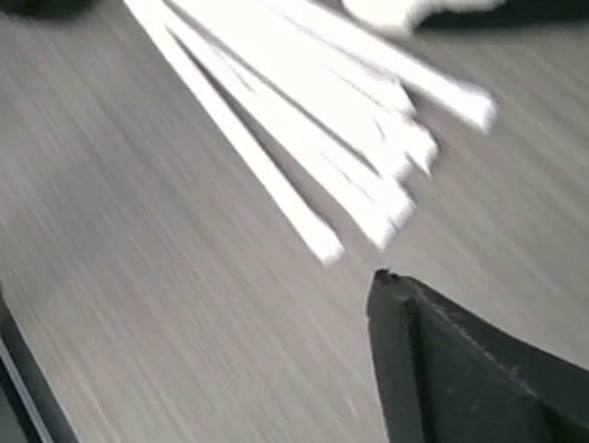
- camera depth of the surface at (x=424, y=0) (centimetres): 35.5
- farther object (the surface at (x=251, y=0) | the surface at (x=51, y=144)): surface at (x=51, y=144)
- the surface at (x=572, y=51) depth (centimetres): 34.7
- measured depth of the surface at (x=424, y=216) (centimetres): 37.6
